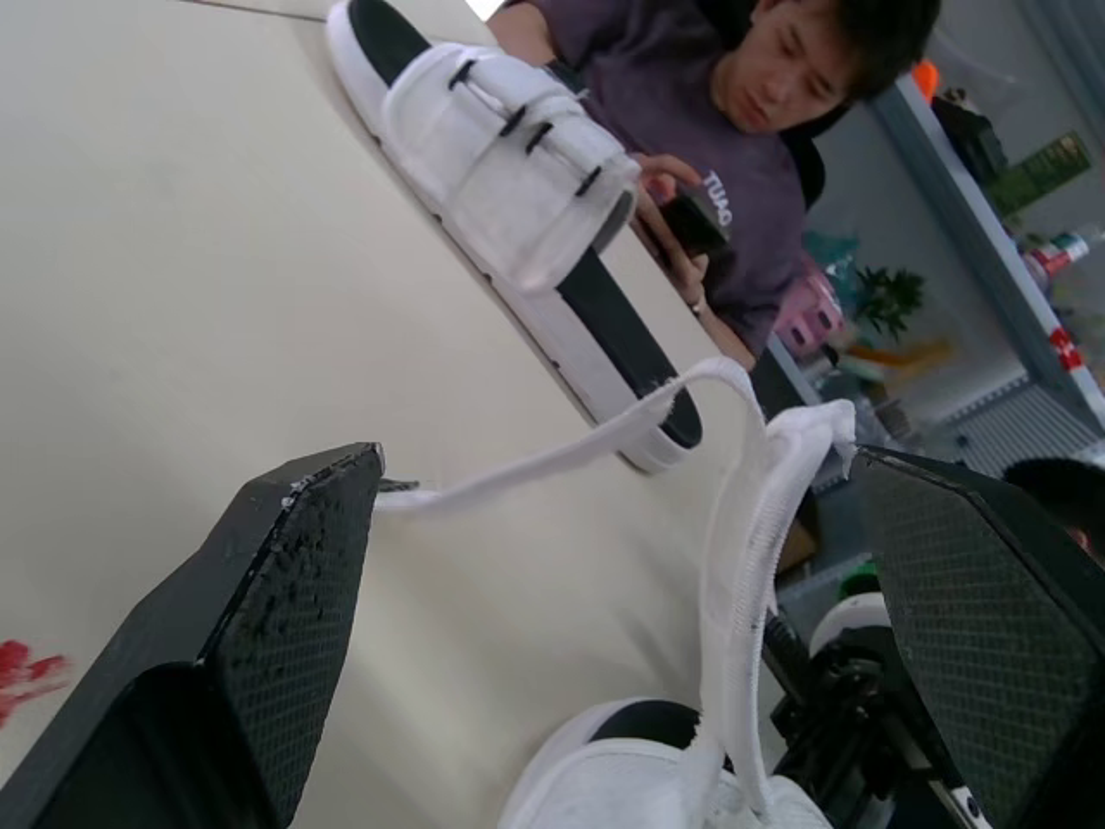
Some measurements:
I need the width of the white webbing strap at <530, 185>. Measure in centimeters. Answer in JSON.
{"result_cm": 10.4}
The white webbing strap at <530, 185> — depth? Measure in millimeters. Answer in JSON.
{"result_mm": 291}
